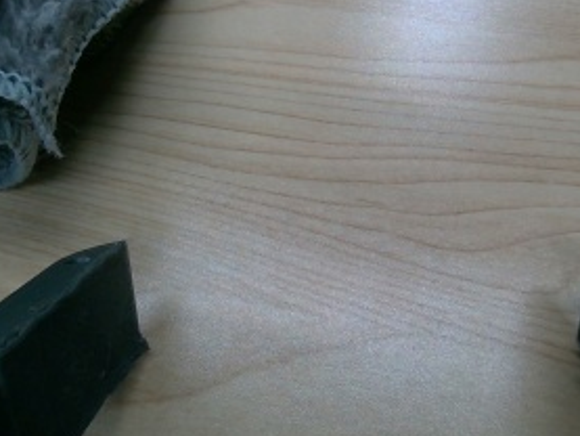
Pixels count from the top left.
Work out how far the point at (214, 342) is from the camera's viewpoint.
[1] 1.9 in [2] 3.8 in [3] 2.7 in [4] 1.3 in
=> [2] 3.8 in
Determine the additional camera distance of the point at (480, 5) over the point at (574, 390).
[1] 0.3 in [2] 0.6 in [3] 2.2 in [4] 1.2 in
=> [3] 2.2 in
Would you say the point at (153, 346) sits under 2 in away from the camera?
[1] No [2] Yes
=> [1] No
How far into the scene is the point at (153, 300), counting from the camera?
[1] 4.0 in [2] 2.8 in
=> [1] 4.0 in
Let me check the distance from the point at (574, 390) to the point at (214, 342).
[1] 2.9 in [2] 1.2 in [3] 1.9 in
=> [1] 2.9 in
